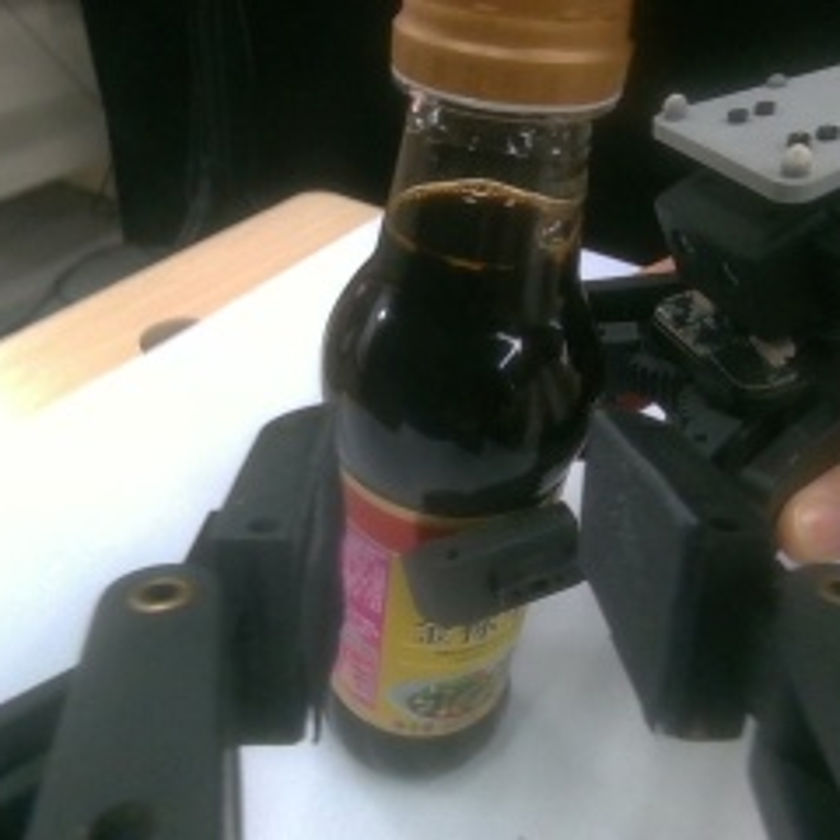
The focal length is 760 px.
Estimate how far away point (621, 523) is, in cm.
9.1
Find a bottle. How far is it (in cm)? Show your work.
Pixel: (463, 341)
Edge pixels: (324, 370), (592, 395)
Apparent size = √((592 - 324)² + (395 - 370)²) = 269 px
True size ≈ 5.8 cm
Distance = focal length · true size / apparent size = 760 · 5.8 / 269 = 16.4 cm
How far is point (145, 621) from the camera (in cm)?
6.6
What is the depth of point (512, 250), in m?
0.14
